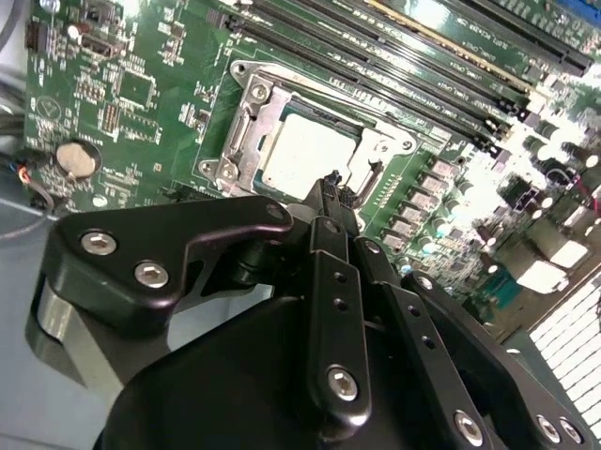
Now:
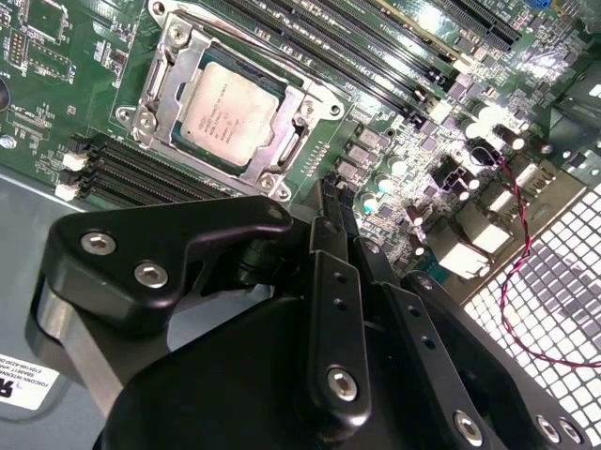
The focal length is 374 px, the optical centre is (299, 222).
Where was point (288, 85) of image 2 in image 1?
[364, 128]
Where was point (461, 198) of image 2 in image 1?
[534, 216]
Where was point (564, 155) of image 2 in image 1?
out of view
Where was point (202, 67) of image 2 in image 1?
[282, 119]
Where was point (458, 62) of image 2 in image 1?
[533, 93]
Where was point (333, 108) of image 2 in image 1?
[405, 143]
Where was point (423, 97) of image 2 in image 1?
[494, 127]
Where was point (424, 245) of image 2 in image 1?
[495, 261]
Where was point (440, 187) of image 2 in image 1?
[513, 207]
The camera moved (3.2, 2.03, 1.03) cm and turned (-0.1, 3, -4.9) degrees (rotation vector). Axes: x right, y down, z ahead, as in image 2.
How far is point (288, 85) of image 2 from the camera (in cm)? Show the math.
Match in image 1: (364, 128)
Lens distortion: small
Without the rotation = (364, 128) rotated by (0.1, -3, 4.9) degrees = (352, 133)
Disparity in x = 352 - 288 = 64 px
Pixels from centre = 352 - 299 = 53 px
Depth = (focal length × move right - pixels from centre × move ahead) / disparity = (374 × 3.2 - 53 × 1.03) / 64 = (1196.8 - 54.59) / 64 = 1142.21 / 64 = 17.8 cm
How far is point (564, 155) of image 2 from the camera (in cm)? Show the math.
Match in image 1: out of view, so can't triangulate
Estimated depth ≈ 18.9 cm
